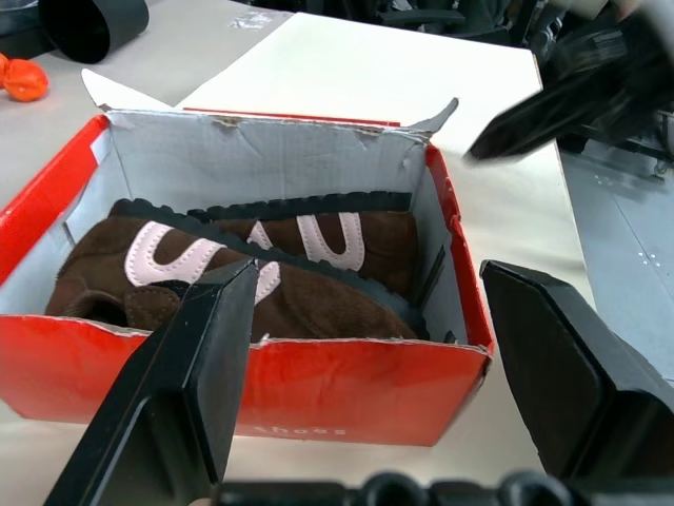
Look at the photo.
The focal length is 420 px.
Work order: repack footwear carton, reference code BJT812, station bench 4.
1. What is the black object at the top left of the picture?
It is a hollow black cylinder lying on its side.
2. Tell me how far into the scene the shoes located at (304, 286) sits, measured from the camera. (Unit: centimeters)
~18.5 centimetres
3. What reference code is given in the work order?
BJT812
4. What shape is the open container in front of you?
A rectangular box
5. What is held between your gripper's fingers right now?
Nothing visible
